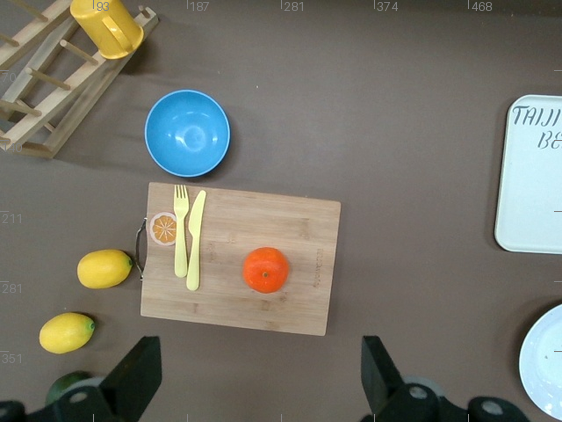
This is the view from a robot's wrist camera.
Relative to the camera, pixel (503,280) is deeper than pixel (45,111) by 8.9 cm.
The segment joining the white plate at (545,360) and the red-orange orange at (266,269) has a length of 52.1 cm.
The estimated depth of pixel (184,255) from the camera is 58.0 cm.
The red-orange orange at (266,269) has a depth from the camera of 52.2 cm.
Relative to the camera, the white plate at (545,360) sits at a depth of 59.3 cm.
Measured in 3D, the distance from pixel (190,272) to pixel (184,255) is 3.0 cm.
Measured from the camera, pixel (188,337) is 60.4 cm away.
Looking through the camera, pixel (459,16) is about 56.0 cm away.
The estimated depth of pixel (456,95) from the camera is 57.0 cm.
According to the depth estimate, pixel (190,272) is 58.4 cm from the camera.
